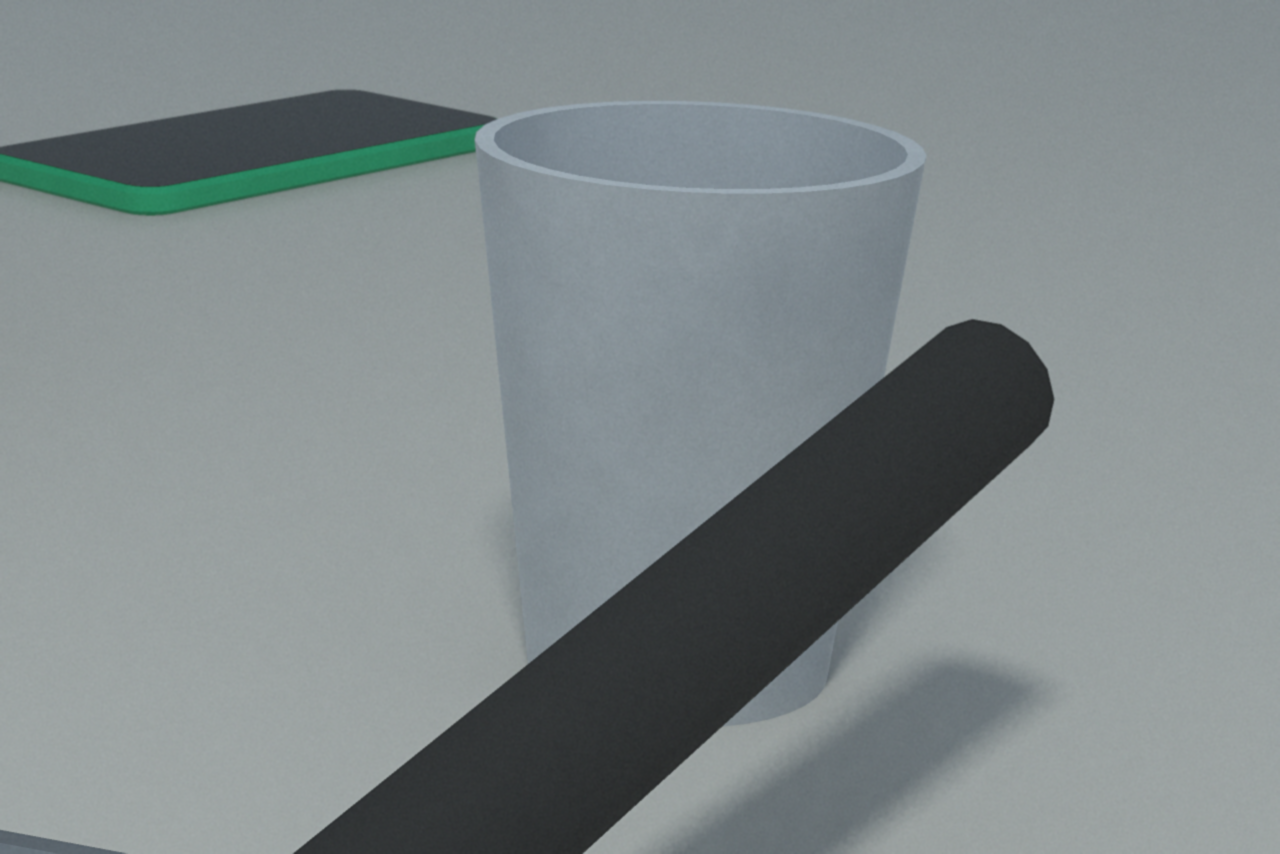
The spot at [230, 67] is at a depth of 40.4 inches.
Of the cup at [678, 325] and the phone at [240, 151], the one sitting further away is the phone.
The spot at [272, 91] is at a depth of 38.8 inches.
Of the two, the spot at [725, 494] and the spot at [1060, 259], the farther is the spot at [1060, 259].
